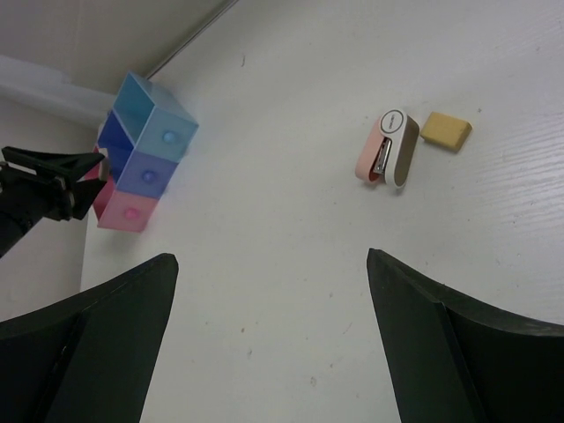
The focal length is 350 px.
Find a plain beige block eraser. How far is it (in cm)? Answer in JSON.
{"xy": [445, 131], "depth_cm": 27.5}
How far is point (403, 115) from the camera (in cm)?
28.6
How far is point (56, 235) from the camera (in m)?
0.799
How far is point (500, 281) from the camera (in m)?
0.243
